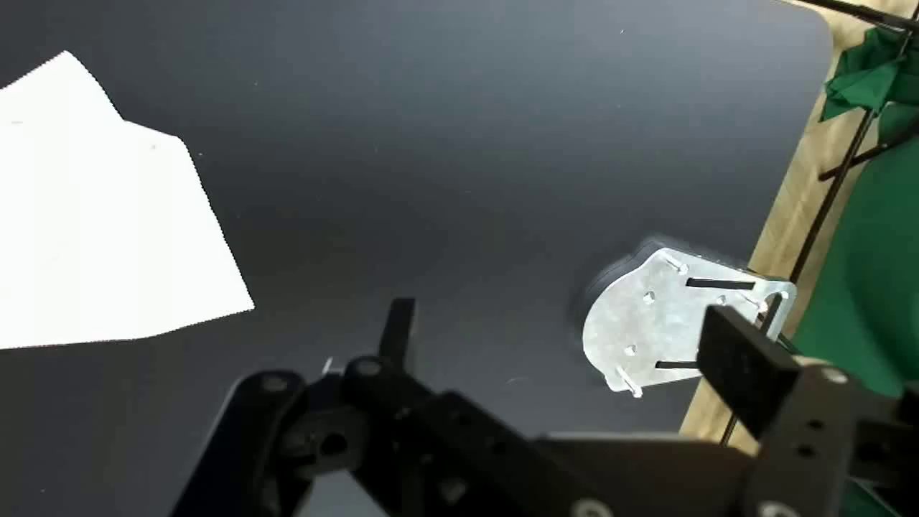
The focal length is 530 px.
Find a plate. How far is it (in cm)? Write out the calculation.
Position in the image: (639, 316)
Edge pixels: (582, 349), (748, 273)
Span in pixels = √((748 − 582)² + (349 − 273)²) = 183 px
Physical span ≈ 21.2 cm
Distance from the camera = focal length × physical span ÷ span in pixels = 530 × 21.2 ÷ 183 = 61.4 cm
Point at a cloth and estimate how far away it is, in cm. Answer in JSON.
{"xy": [93, 230], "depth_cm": 43.7}
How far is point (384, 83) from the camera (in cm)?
45.1
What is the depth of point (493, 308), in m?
0.574
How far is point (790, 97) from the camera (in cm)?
56.0
